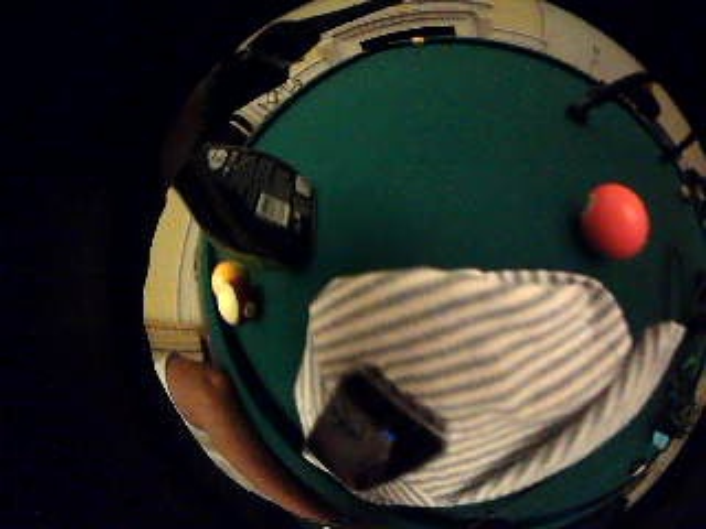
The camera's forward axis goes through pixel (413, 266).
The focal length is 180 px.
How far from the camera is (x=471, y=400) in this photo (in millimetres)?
82

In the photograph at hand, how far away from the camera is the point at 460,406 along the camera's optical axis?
0.082 meters

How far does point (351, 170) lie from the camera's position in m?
0.169

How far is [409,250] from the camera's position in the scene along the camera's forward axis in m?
0.129

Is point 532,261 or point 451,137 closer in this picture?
point 532,261

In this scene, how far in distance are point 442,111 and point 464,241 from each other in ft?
0.602

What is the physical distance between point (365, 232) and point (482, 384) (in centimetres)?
13.7

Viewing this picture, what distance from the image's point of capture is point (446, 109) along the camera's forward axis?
16.8cm

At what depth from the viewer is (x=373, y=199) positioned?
0.150 m

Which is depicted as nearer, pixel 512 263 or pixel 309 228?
pixel 512 263

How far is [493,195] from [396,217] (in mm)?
80

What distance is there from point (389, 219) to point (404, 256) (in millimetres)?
36

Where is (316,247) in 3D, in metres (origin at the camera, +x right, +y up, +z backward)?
(-0.091, 0.017, -0.153)

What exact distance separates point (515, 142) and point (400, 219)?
5.70 inches

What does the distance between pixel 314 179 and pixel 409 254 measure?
0.164m

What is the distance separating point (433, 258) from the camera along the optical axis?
122mm

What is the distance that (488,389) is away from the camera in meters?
0.081

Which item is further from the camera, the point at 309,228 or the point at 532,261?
the point at 309,228

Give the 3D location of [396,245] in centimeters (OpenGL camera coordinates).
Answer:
(-1.3, 1.5, -13.3)

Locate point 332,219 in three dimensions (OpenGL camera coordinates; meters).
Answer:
(-0.078, 0.045, -0.156)

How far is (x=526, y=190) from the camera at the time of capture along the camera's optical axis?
12.2 cm
